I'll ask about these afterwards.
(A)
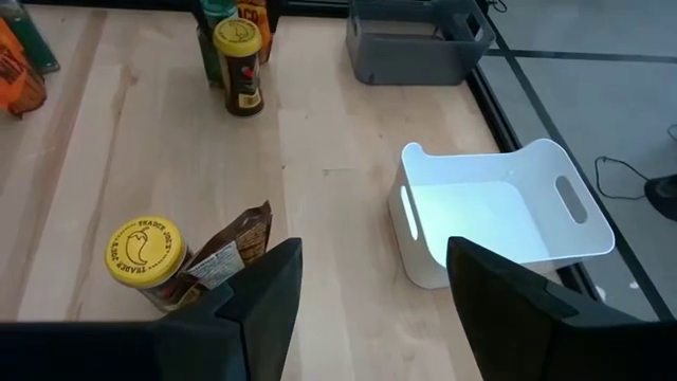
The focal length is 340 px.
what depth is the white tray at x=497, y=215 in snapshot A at Somewhere near 41.2 centimeters.
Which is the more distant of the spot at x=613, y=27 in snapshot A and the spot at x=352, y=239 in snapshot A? The spot at x=613, y=27 in snapshot A is farther.
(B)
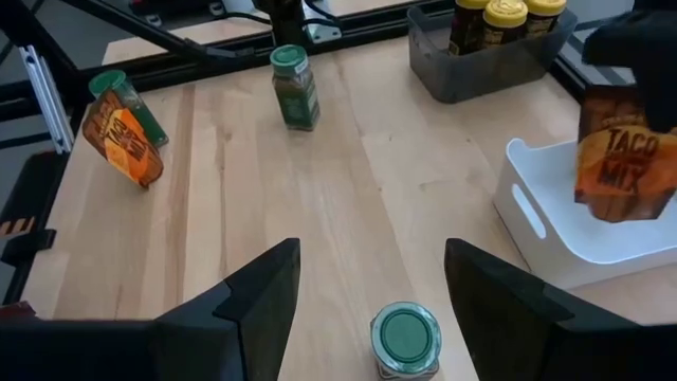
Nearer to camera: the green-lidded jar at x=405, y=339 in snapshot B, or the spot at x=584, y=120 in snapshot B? Pretty sure it's the green-lidded jar at x=405, y=339 in snapshot B.
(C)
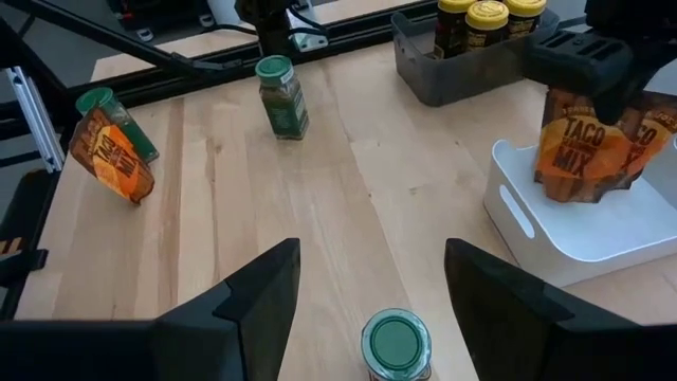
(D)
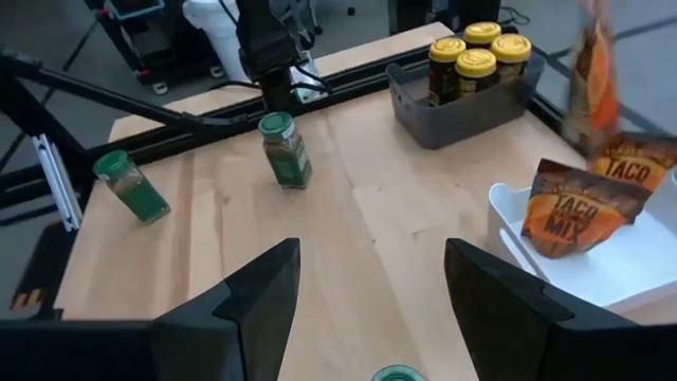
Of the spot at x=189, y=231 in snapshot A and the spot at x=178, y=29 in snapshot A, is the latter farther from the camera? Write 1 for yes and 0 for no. 1
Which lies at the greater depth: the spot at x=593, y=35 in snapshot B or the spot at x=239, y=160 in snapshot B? I'd go with the spot at x=239, y=160 in snapshot B.
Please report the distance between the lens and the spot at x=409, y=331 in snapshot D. 34.4 centimeters from the camera.
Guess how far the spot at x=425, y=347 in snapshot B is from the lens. The spot at x=425, y=347 in snapshot B sits about 21.3 centimeters away.
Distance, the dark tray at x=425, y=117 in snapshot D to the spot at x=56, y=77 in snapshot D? 51.2 centimeters
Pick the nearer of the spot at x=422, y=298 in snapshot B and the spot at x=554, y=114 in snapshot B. The spot at x=422, y=298 in snapshot B is closest.
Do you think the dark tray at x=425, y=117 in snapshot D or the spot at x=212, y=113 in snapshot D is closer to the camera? That would be the dark tray at x=425, y=117 in snapshot D.
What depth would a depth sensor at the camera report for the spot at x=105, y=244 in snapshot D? It's 49.7 centimeters away.
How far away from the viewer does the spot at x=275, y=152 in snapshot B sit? 46.6 centimeters, roughly.
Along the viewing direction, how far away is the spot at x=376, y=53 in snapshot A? Roughly 45.1 centimeters from the viewpoint.
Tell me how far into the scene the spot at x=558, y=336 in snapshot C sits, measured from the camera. About 5.8 centimeters from the camera.
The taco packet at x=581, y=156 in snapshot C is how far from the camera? About 32.2 centimeters from the camera.
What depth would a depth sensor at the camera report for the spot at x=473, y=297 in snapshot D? Looks like 8.6 centimeters.
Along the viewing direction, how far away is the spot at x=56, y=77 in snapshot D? 47.3 centimeters or so.
